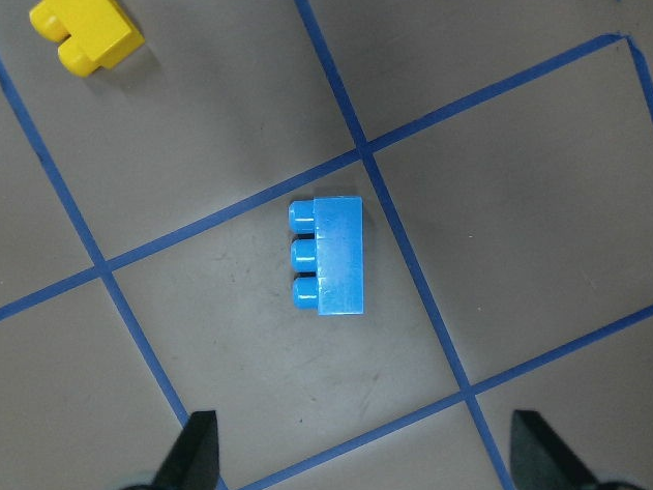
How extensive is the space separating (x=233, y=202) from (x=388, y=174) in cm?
13.1

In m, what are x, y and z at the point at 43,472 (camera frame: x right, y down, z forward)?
(-0.253, 0.204, 0.428)

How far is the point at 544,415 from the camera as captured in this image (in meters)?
0.440

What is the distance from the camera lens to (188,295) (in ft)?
1.344

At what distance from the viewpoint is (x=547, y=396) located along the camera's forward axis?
1.435 feet

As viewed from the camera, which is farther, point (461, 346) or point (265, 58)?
point (461, 346)

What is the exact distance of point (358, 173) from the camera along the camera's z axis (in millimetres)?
400

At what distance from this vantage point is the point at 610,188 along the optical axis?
16.20 inches

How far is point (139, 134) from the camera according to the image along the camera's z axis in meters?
0.389

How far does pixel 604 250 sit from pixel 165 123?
0.389 meters

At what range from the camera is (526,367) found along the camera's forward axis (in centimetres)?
43.2

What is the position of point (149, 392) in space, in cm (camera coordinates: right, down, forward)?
(-15.5, 12.9, 42.1)

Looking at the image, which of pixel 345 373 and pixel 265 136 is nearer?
pixel 265 136

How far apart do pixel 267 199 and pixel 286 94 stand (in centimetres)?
8.6

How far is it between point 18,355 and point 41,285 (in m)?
0.067

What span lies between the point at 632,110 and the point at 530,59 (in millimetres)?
99

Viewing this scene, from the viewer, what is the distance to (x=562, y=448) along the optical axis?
0.394 ft

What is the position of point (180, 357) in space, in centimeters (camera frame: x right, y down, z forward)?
(-12.7, 9.8, 41.8)

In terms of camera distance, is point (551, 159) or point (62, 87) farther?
point (551, 159)

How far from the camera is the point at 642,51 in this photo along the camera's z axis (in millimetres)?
396

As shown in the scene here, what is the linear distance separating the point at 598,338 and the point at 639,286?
5.8 cm
